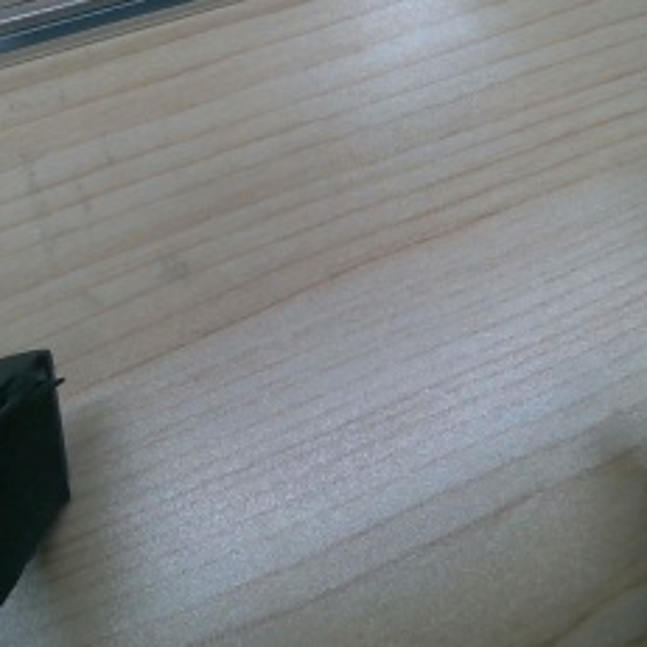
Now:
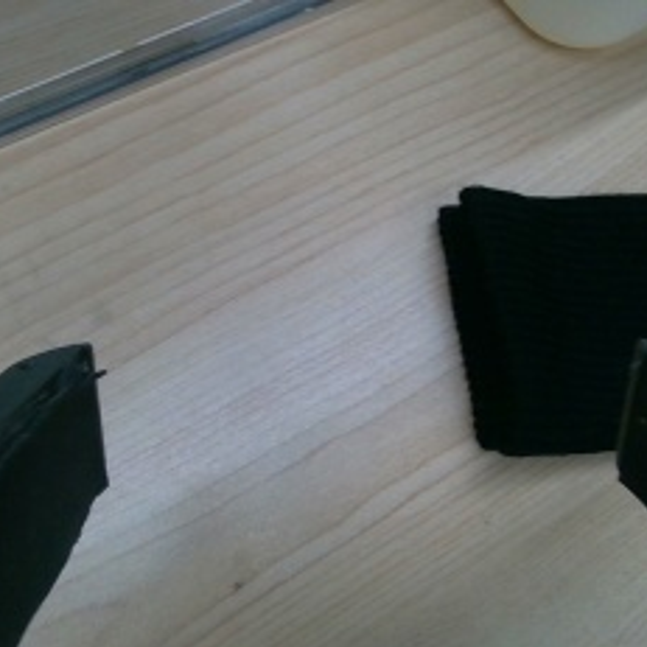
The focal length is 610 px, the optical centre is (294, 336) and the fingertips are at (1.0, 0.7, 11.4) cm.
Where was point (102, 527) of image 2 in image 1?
[135, 601]
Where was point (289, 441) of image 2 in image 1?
[463, 485]
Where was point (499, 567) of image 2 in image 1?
out of view
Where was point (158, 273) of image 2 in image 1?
[263, 216]
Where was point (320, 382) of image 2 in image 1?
[511, 395]
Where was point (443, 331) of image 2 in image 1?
out of view
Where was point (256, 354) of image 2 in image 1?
[406, 343]
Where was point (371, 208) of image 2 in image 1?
[579, 156]
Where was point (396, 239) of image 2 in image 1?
[620, 198]
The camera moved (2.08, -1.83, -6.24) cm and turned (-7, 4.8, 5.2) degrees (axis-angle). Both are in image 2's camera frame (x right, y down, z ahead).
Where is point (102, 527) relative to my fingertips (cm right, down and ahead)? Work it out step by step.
In image 1: (135, 601)
Lens distortion: small, but the point shifts too little to triangulate reliably
Estimated depth ≈ 15.3 cm
Right of the camera = (x - centre x) × depth / focal length = (102 - 294) × 15.3 / 610 = -4.8 cm
Down from the camera = (y - centre y) × depth / focal length = (527 - 336) × 15.3 / 610 = 4.8 cm
Offset = (right, down, depth) - fingertips = (-4.8, 4.8, 15.3) - (1.0, 0.7, 11.4) = (-5.8, 4.1, 3.9) cm
Between the fingers? no
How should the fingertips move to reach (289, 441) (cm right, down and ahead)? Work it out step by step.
In image 1: (463, 485)
Lens distortion: small
Without the rotation = (463, 485) rotated by (7, -4.8, -5.2) degrees = (415, 393)
Disparity in x = 415 - 289 = 126 px
Pixels from centre = 415 - 294 = 121 px
Depth = (focal length × move right - pixels from centre × move ahead) / disparity = (610 × 2.08 - 121 × (-6.24)) / 126 = (1268.8 - (-755.04)) / 126 = 2023.84 / 126 = 16.1 cm
Right of the camera = (x - centre x) × depth / focal length = (289 - 294) × 16.1 / 610 = -0.1 cm
Down from the camera = (y - centre y) × depth / focal length = (441 - 336) × 16.1 / 610 = 2.8 cm
Offset = (right, down, depth) - fingertips = (-0.1, 2.8, 16.1) - (1.0, 0.7, 11.4) = (-1.1, 2.1, 4.7) cm
Between the fingers? no
